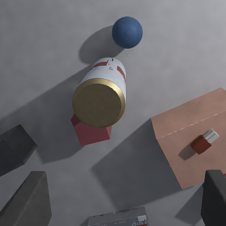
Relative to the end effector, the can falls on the left.
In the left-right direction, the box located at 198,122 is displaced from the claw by 9.9 cm right.
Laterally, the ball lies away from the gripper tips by 0.3 cm right.
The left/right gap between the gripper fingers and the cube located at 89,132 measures 5.3 cm left.
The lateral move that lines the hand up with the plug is 10.4 cm right.
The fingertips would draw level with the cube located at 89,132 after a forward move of 20.8 cm.
